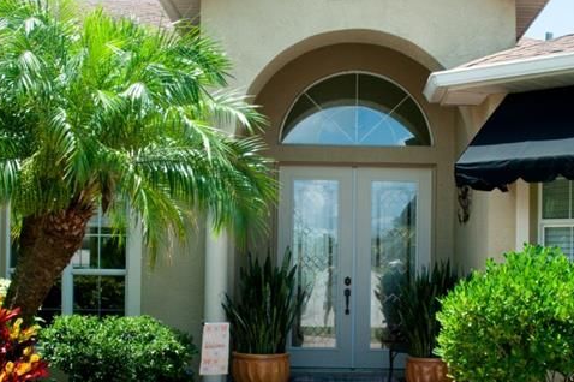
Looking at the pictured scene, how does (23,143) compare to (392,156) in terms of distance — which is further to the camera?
(392,156)

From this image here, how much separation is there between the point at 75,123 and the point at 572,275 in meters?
4.68

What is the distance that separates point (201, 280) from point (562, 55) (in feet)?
18.5

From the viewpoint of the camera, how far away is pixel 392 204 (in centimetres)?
1291

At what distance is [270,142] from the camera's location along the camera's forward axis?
13.0 metres

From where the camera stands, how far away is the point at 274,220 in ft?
42.5

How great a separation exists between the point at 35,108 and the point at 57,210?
995mm

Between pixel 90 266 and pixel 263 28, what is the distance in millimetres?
4211

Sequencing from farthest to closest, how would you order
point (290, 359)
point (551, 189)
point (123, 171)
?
1. point (290, 359)
2. point (551, 189)
3. point (123, 171)

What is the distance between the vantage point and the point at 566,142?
8.66 meters

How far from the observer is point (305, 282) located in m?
12.8

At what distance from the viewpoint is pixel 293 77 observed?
1309cm

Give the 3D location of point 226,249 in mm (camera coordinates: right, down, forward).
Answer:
(-819, 803, 11251)

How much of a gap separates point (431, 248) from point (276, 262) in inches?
96.8

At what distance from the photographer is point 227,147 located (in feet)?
27.1

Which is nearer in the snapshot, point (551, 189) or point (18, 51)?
point (18, 51)

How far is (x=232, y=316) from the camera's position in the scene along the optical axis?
11144 millimetres

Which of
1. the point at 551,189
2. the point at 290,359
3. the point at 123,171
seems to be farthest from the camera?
the point at 290,359

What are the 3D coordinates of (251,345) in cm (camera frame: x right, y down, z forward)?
(-46, 204, 1075)

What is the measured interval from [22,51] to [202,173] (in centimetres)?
185

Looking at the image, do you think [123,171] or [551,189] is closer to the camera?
[123,171]

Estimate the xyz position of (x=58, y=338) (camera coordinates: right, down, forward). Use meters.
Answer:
(-2.77, 1.80, 10.10)

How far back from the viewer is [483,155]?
921cm
